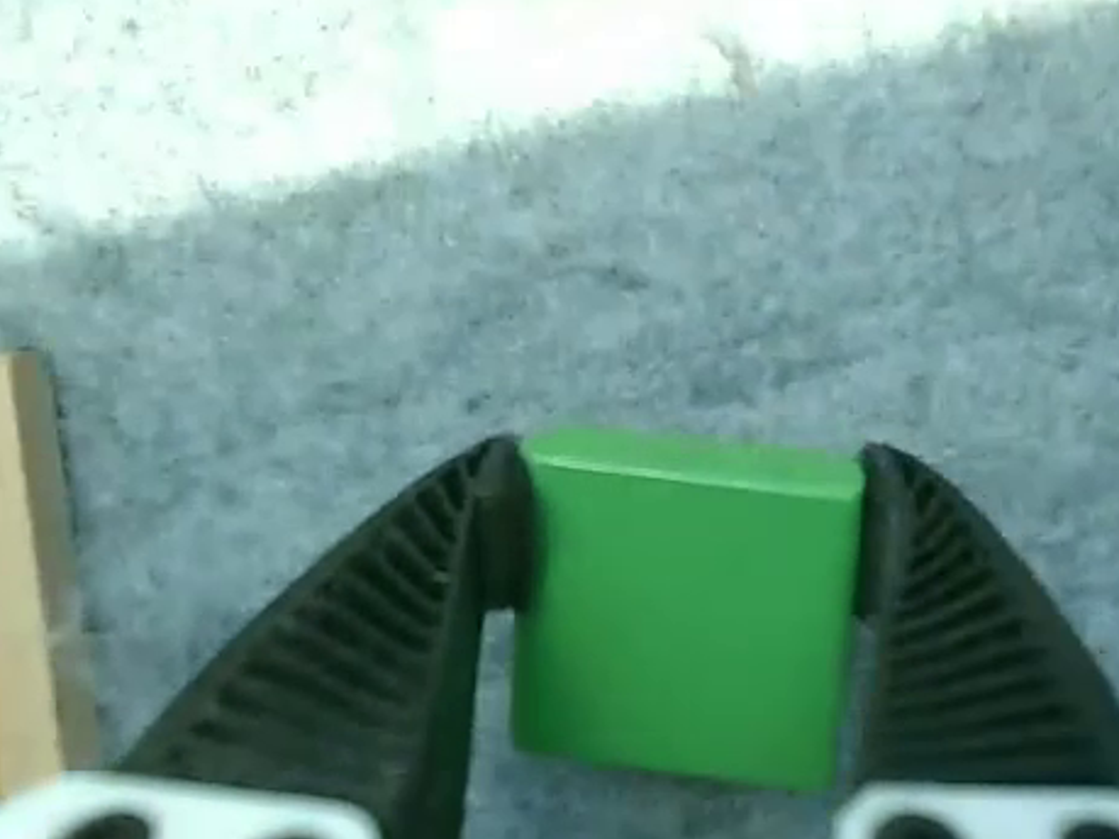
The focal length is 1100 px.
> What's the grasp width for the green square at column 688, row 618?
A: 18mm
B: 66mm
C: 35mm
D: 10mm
C
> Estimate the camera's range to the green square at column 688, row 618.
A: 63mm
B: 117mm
B
